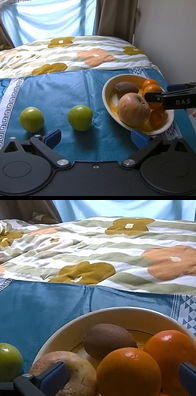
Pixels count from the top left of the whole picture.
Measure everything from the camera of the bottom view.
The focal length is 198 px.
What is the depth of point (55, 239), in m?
1.08
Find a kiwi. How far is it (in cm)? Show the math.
Location: (109, 339)
Opposite edges: (84, 348), (128, 331)
Size in pixels = sqrt((128 - 84)**2 + (348 - 331)**2) = 47 px
Actual size ~ 5.9 cm
Depth = focal length * actual size / size in pixels = 198 * 5.9 / 47 = 24.9 cm
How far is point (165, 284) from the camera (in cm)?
69.3
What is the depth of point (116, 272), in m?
0.76
